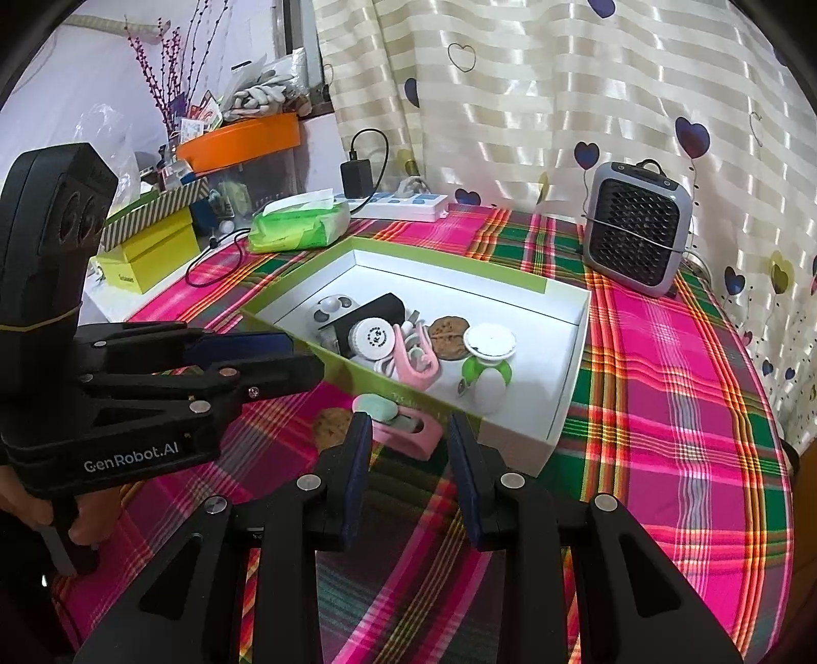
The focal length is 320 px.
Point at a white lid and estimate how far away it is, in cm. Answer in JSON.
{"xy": [489, 342], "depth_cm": 18.0}
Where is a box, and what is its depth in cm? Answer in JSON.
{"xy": [546, 312], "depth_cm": 24.4}
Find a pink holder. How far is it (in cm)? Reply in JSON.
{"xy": [418, 446], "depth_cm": 15.1}
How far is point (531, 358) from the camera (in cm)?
21.3
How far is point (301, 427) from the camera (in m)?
0.18
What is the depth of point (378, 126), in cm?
45.4
